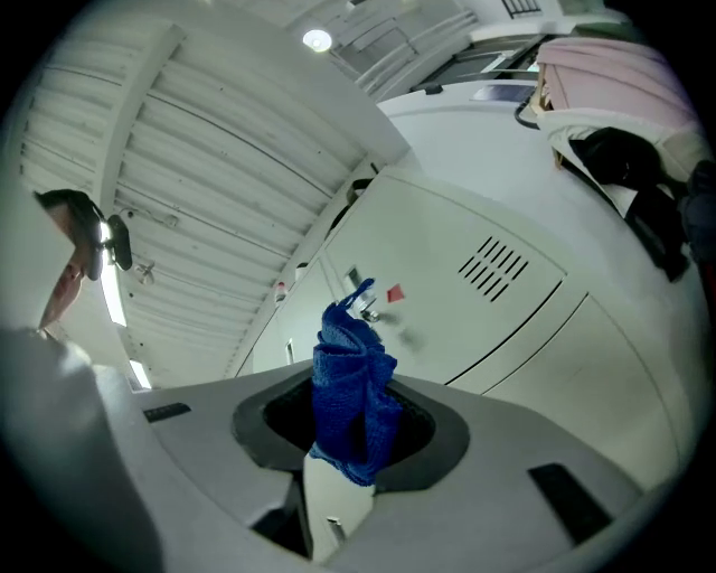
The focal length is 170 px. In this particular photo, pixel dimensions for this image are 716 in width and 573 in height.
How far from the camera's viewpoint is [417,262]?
10.22 inches

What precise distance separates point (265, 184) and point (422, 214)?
1370 millimetres

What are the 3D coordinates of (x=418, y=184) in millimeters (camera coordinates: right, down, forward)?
(128, -200, 304)

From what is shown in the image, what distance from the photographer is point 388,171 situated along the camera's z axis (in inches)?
15.32

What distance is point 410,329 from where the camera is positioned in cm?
23.5

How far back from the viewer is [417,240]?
27.2cm

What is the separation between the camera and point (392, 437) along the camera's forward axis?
0.213 feet

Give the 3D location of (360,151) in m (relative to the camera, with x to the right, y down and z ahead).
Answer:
(0.041, -1.108, 1.223)

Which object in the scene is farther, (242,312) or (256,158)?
(242,312)

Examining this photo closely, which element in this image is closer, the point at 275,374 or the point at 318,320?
the point at 275,374

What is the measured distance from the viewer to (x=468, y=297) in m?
0.191

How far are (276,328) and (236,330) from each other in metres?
2.035

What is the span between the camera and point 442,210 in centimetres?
25.1

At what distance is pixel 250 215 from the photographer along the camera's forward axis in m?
1.247

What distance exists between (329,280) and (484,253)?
1.087 ft

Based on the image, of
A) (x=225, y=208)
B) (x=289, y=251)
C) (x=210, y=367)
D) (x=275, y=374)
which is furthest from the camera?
(x=210, y=367)

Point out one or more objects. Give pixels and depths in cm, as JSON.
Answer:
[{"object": "cloth", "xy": [352, 381], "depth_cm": 7.3}]

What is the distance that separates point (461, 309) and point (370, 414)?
0.590ft
